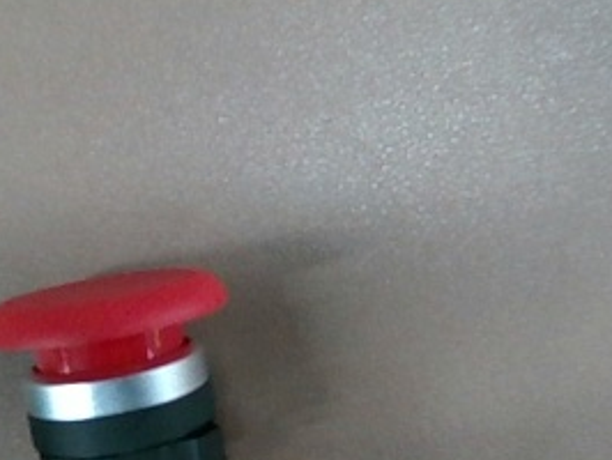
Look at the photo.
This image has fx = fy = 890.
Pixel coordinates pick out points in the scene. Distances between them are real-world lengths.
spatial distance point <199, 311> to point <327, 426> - 4 cm.
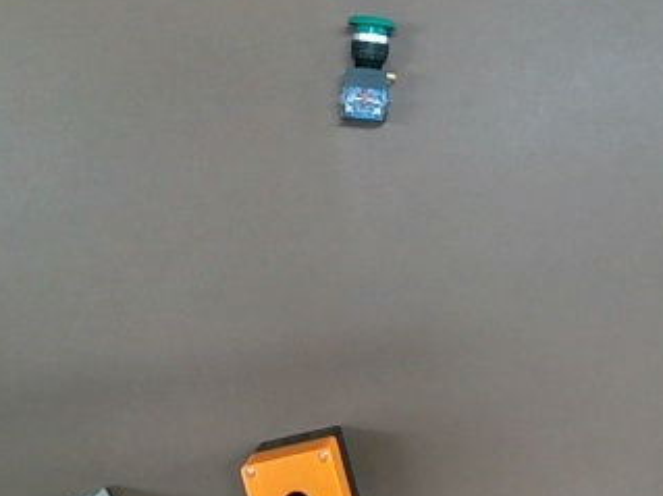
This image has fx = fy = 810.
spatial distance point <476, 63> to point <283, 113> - 16 cm.
